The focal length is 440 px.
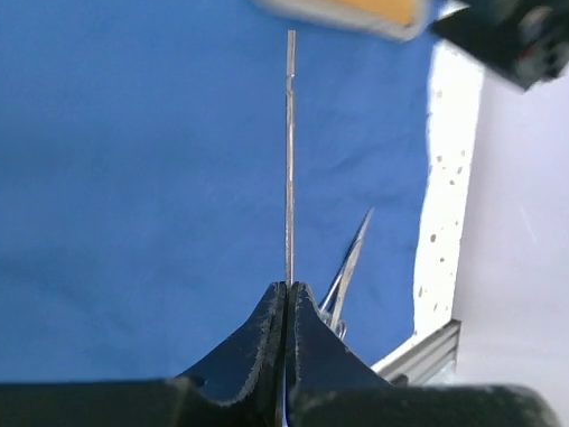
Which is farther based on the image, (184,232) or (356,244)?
(356,244)

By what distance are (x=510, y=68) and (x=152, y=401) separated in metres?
0.334

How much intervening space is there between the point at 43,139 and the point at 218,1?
0.143 meters

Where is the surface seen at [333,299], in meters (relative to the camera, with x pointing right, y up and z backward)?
(0.051, -0.089, -0.448)

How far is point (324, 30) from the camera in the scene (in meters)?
0.368

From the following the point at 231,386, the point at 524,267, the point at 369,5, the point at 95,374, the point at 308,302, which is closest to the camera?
the point at 231,386

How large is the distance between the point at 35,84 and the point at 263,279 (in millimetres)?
215

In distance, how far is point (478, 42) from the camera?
0.309 meters

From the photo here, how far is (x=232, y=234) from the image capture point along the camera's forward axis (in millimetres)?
331

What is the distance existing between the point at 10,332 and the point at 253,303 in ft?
0.574

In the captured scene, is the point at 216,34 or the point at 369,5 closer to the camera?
the point at 216,34

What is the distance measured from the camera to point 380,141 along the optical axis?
456 millimetres

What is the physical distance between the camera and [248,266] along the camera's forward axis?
351mm

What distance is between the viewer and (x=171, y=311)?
306mm

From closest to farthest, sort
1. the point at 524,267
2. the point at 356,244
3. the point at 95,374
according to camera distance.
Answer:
1. the point at 95,374
2. the point at 356,244
3. the point at 524,267

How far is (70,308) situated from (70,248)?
0.117ft

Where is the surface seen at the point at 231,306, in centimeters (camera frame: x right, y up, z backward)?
(-4.1, -7.3, -34.6)

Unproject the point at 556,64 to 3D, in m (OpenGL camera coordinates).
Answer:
(0.176, 0.096, -0.269)

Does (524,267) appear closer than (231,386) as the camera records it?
No

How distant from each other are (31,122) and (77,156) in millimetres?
27

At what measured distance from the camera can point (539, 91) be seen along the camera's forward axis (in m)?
0.634

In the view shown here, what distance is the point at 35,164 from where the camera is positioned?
228 millimetres

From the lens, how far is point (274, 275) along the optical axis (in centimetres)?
37.6
